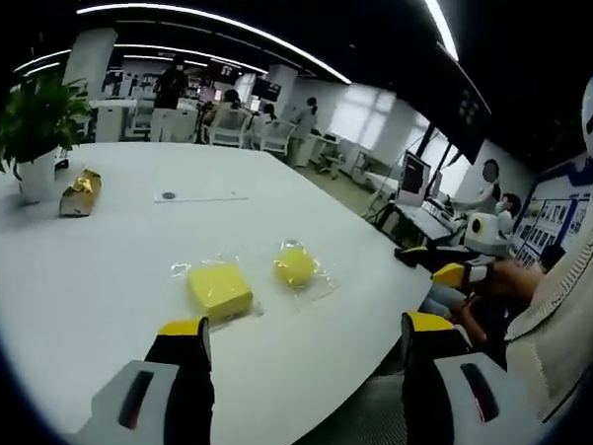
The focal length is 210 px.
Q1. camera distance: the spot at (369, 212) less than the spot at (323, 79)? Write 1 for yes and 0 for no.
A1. 1

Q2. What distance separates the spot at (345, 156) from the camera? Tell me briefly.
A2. Approximately 16.3 ft.

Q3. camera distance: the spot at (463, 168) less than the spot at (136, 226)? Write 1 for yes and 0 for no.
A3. 0

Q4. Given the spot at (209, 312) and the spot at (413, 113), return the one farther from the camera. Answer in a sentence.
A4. I'd go with the spot at (413, 113).

